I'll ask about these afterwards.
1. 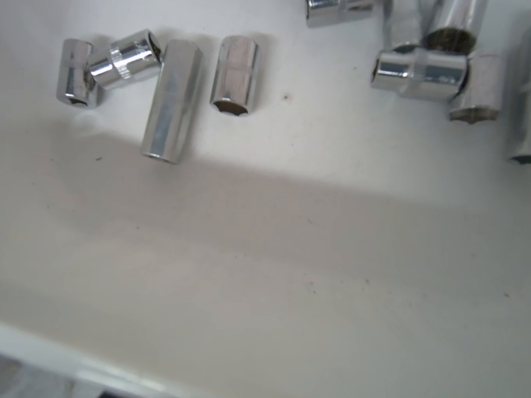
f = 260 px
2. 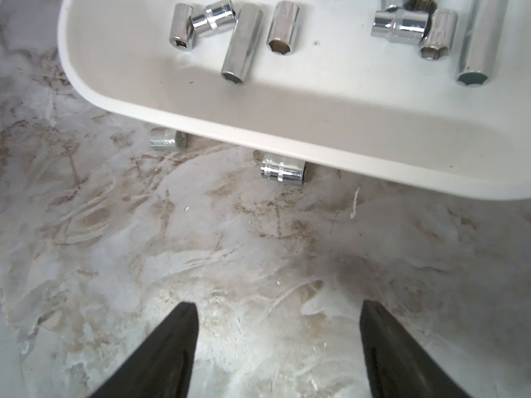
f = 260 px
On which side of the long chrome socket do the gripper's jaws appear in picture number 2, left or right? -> left
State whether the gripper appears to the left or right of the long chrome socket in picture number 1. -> right
